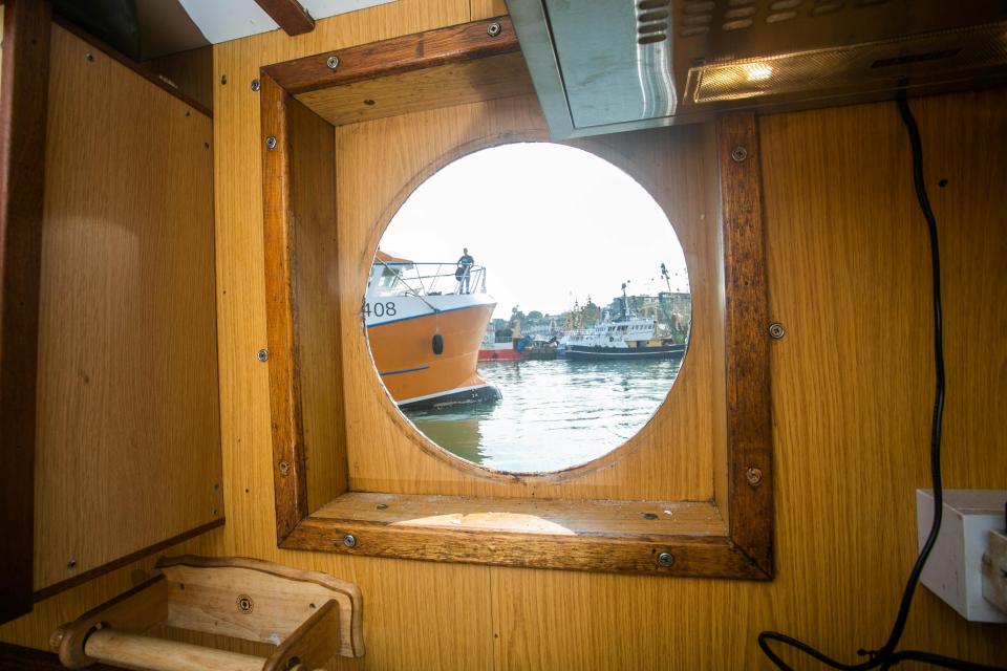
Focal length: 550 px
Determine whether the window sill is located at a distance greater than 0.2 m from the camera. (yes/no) yes
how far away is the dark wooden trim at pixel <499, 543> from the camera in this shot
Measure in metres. 0.448
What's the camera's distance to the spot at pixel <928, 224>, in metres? 0.394
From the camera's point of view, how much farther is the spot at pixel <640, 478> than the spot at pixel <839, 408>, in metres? 0.086
